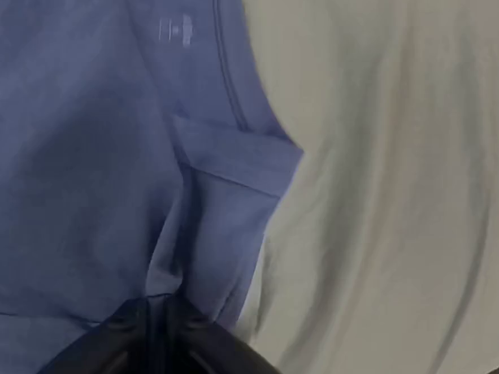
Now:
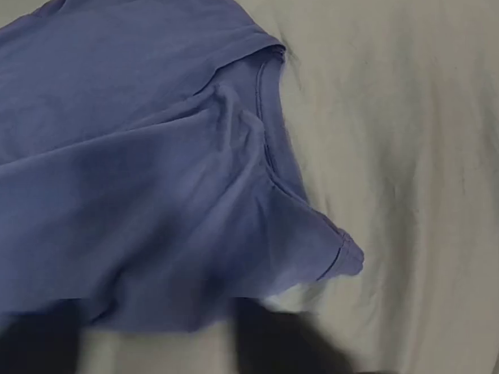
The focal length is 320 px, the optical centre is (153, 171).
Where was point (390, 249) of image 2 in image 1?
[343, 135]
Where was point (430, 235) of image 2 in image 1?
[392, 134]
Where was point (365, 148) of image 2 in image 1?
[326, 37]
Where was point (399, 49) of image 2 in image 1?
out of view
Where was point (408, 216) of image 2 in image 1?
[367, 109]
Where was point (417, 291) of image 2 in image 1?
[374, 188]
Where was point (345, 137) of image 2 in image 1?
[305, 23]
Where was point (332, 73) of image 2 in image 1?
out of view
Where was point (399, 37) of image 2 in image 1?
out of view
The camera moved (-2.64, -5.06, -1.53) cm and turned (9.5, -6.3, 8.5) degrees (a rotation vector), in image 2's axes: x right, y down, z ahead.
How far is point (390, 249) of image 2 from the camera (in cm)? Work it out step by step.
In image 1: (343, 135)
Lens distortion: too large to triangulate
Depth ≈ 13.7 cm
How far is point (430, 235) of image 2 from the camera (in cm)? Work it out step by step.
In image 1: (392, 134)
Lens distortion: too large to triangulate
Depth ≈ 13.1 cm
